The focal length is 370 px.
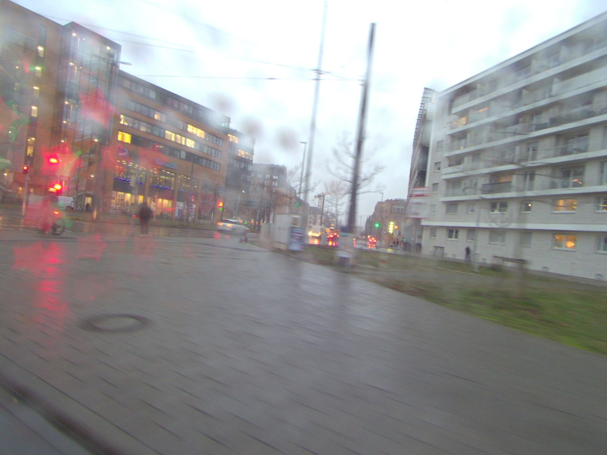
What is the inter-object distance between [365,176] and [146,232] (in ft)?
40.3

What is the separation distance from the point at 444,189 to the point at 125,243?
4135 cm

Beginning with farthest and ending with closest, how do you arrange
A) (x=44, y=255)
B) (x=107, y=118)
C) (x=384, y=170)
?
1. (x=107, y=118)
2. (x=384, y=170)
3. (x=44, y=255)

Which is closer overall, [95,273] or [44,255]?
[95,273]

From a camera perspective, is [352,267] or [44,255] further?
[352,267]

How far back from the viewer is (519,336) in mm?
5733

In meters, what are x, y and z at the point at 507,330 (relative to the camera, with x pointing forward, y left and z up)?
(6.01, -3.41, -1.65)

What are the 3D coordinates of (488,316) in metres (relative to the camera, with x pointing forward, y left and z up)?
(7.32, -3.74, -1.73)

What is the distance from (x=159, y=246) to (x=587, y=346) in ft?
45.4

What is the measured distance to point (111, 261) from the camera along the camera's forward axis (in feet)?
31.3

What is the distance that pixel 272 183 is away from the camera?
2674 centimetres

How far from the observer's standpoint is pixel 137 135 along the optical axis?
7764cm

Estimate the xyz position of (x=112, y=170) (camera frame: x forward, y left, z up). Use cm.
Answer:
(7412, 3641, 1054)

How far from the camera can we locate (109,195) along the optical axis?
243ft

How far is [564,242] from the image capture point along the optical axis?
31.9 m

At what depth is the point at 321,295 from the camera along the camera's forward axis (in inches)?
298

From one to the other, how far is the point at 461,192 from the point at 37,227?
133 ft

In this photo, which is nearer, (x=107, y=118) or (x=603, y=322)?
(x=603, y=322)

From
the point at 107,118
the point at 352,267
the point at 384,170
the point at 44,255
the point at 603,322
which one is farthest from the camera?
the point at 107,118

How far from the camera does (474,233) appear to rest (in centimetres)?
4238

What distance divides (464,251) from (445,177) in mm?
9476

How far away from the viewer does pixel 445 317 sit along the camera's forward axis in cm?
662

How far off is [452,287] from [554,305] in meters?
2.69
